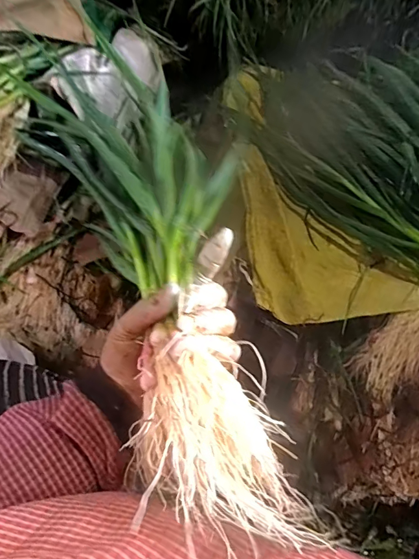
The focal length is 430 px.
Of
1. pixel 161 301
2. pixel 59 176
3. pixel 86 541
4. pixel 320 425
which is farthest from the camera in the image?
pixel 59 176

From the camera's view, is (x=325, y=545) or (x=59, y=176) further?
(x=59, y=176)

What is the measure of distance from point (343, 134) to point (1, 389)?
0.558 meters

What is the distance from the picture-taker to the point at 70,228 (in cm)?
71.1

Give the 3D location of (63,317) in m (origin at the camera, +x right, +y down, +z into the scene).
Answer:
(-0.243, 0.063, 0.716)

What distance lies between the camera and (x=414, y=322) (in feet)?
1.744

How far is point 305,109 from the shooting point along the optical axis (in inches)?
27.81

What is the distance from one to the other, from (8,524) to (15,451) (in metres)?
0.078

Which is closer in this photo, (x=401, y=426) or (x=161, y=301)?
(x=161, y=301)

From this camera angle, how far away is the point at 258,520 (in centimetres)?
24.8

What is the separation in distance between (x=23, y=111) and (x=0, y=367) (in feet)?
1.315

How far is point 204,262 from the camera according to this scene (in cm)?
34.8

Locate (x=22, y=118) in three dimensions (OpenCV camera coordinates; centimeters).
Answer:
(-26.7, -22.8, 62.8)

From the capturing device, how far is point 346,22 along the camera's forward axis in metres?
0.826

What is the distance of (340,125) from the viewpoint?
658mm

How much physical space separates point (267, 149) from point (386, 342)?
1.115ft

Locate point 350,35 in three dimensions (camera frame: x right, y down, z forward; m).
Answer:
(0.259, -0.448, 0.835)

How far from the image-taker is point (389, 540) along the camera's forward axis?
2.343 feet

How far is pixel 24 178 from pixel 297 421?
0.526m

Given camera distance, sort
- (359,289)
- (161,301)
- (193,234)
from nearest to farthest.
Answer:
1. (161,301)
2. (193,234)
3. (359,289)

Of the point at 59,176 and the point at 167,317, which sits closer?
the point at 167,317

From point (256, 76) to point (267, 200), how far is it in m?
0.278

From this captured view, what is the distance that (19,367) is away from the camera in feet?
1.396
